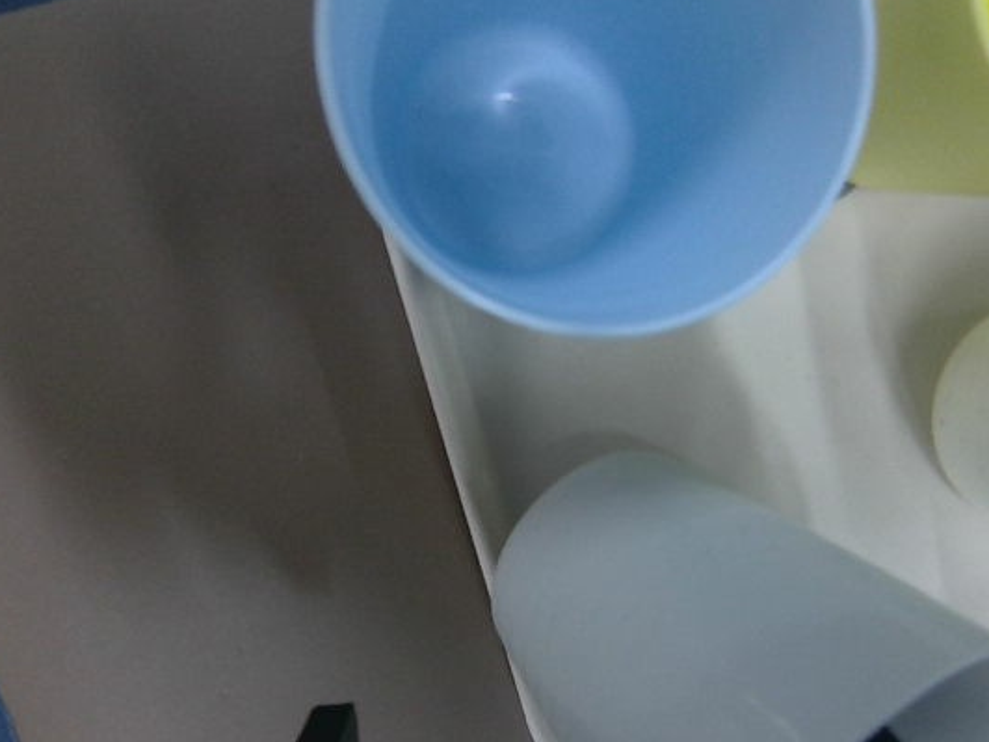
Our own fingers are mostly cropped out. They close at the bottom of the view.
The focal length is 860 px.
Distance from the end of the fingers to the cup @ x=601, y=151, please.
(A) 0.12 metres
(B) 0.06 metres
A
